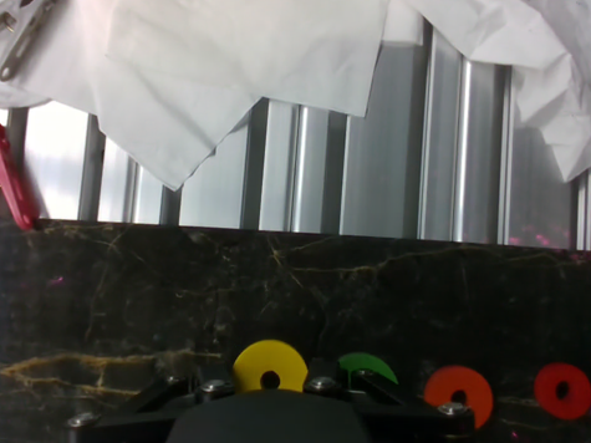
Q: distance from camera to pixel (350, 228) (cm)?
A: 27.5
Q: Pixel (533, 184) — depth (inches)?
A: 11.0
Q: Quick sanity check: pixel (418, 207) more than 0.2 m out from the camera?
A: yep
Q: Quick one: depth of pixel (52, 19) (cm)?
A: 27.7
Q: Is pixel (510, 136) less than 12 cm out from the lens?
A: nope
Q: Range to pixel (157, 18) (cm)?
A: 27.7
